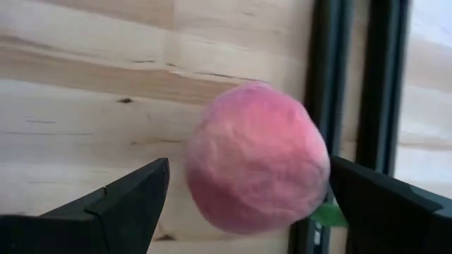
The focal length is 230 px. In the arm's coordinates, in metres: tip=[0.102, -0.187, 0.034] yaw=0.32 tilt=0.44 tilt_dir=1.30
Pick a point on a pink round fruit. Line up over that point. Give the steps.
Pink round fruit: pixel (256, 159)
Where the gripper would land: (252, 165)
Offset right in the picture ~ -0.007 m
Offset up in the picture ~ 0.007 m
Picture right, in the arm's axes = (cos(yaw), sin(yaw)) = (cos(0.32), sin(0.32)) = (0.949, 0.315)
Picture up, in the arm's axes = (-sin(yaw), cos(yaw)) = (-0.315, 0.949)
Move = offset right * picture right + offset up * picture up = -0.007 * (0.949, 0.315) + 0.007 * (-0.315, 0.949) = (-0.009, 0.004) m
Target = tip + move = (0.102, -0.187) + (-0.009, 0.004) = (0.093, -0.183) m
Length of the move = sqrt((-0.009)**2 + 0.004**2) = 0.010 m
Lined up to begin with (within 0.02 m)? 0.010 < 0.02, so yes
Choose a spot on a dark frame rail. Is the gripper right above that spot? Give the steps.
Dark frame rail: pixel (367, 84)
Where the gripper would land: (252, 165)
Offset right in the picture ~ 0.120 m
Offset up in the picture ~ 0.054 m
Picture right, in the arm's axes = (cos(yaw), sin(yaw)) = (cos(0.32), sin(0.32)) = (0.949, 0.315)
Picture up, in the arm's axes = (-sin(yaw), cos(yaw)) = (-0.315, 0.949)
Move = offset right * picture right + offset up * picture up = 0.120 * (0.949, 0.315) + 0.054 * (-0.315, 0.949) = (0.097, 0.089) m
Target = tip + move = (0.102, -0.187) + (0.097, 0.089) = (0.199, -0.098) m
Length of the move = sqrt(0.097**2 + 0.089**2) = 0.132 m
Lined up (within 0.02 m)? 0.132 >= 0.02, so no
